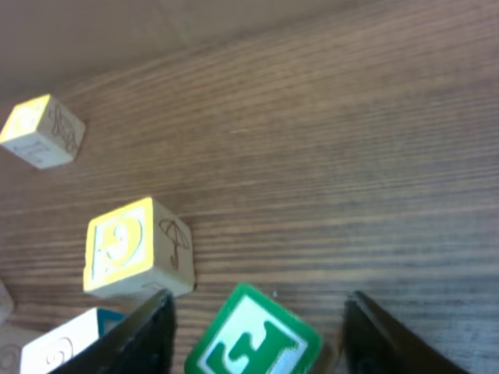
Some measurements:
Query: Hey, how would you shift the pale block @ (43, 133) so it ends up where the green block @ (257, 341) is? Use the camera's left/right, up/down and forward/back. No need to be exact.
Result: right: 12 cm, down: 7 cm, back: 10 cm
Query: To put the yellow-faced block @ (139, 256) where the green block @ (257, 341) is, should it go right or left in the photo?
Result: right
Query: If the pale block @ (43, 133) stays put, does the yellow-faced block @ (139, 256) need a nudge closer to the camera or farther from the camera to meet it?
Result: farther
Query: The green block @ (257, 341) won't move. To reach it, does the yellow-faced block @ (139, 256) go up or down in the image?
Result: down
